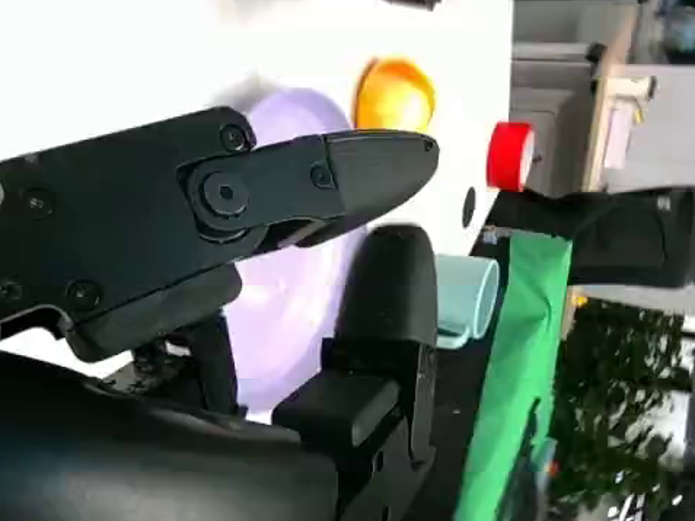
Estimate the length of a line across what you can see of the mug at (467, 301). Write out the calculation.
Physical size ≈ 8.3 cm
Opposite edges: (467, 256), (467, 341)
Apparent size = 341 − 256 = 85 px
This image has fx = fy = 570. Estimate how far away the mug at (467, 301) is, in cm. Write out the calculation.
Distance from the camera = focal length × physical size ÷ apparent size = 570 × 8.3 ÷ 85 = 55.7 cm
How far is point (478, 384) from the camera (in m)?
1.014
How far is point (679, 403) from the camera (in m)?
4.246
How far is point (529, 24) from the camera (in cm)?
216.3
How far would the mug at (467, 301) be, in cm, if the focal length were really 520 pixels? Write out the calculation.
Distance from the camera = focal length × physical size ÷ apparent size = 520 × 8.3 ÷ 85 = 50.8 cm
